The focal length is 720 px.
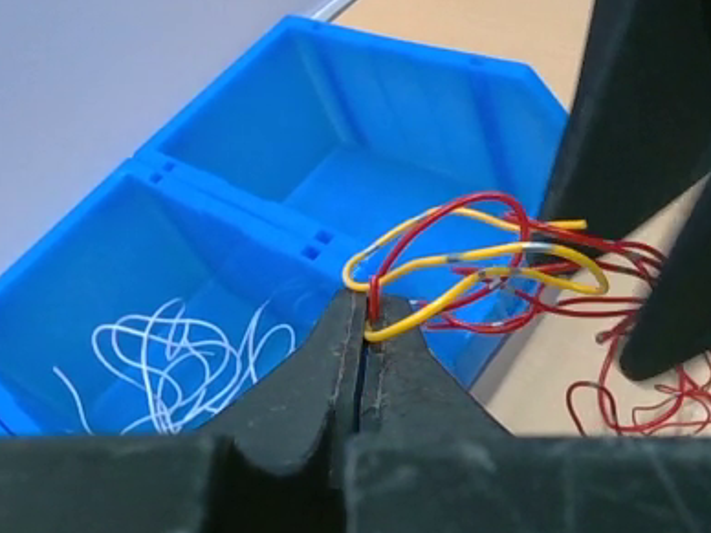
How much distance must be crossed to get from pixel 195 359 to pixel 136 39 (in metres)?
0.295

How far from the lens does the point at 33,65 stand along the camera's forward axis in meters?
0.561

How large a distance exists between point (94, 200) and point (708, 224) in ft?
1.262

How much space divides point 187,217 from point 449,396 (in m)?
0.355

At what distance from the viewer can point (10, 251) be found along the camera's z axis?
0.613m

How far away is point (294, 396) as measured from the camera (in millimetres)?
92

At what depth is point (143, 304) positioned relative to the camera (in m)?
0.483

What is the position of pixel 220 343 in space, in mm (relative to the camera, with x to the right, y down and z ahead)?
(-87, 50, 477)

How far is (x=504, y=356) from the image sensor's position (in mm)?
405

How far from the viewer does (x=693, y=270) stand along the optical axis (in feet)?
0.409

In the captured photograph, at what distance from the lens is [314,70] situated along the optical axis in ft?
1.667

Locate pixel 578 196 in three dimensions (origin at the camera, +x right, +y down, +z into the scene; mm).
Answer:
(51, -16, 159)

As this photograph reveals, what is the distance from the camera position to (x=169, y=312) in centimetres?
50.0

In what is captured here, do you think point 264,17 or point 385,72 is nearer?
point 385,72

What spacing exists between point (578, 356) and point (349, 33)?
247 millimetres

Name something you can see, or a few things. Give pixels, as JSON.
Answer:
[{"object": "yellow wire", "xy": [435, 261]}]

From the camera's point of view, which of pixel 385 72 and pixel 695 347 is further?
pixel 385 72

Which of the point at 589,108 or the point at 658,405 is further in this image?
the point at 658,405
